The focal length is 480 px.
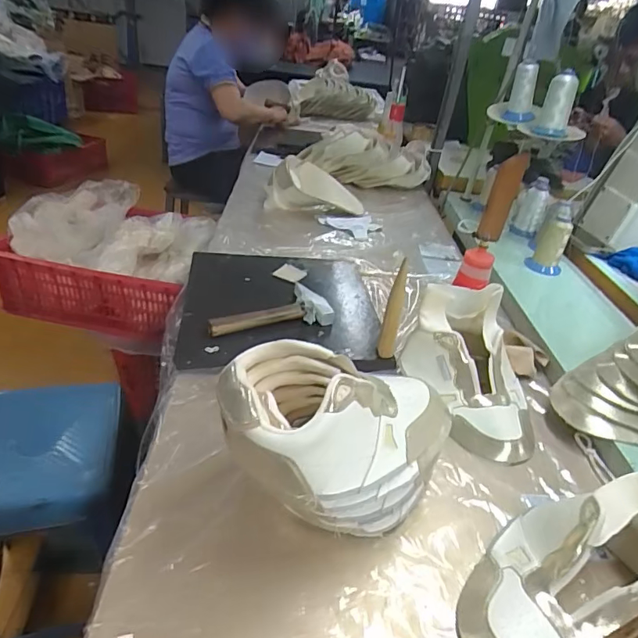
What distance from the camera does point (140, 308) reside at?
1.183 meters

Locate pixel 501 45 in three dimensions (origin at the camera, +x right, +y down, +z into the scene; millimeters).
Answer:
(584, -875, 1532)

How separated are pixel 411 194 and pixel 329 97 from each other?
2.856 feet

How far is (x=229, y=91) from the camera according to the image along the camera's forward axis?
1.486 metres

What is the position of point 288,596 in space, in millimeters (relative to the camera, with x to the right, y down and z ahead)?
(-26, 236, 407)

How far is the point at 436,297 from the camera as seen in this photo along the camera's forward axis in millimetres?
655

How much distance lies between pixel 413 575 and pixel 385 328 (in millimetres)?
314

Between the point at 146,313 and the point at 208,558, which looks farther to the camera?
the point at 146,313

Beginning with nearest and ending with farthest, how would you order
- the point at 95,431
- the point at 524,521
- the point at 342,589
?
the point at 342,589
the point at 524,521
the point at 95,431

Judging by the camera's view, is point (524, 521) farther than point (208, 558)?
Yes

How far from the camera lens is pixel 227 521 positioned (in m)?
0.457

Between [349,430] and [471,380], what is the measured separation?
29.2 centimetres

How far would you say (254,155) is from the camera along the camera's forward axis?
140.4cm

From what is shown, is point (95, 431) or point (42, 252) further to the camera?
point (42, 252)

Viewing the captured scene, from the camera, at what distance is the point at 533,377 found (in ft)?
2.300

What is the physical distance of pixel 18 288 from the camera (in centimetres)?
119.5

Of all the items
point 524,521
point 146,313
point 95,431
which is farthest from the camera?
point 146,313

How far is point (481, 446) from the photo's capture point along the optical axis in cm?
57.1

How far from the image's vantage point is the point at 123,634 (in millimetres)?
368

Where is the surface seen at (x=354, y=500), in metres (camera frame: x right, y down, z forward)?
(0.029, 0.147, 0.388)

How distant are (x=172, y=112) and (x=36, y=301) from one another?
31.45 inches

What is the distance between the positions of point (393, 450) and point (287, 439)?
11.2 centimetres

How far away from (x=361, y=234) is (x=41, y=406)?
2.338 feet
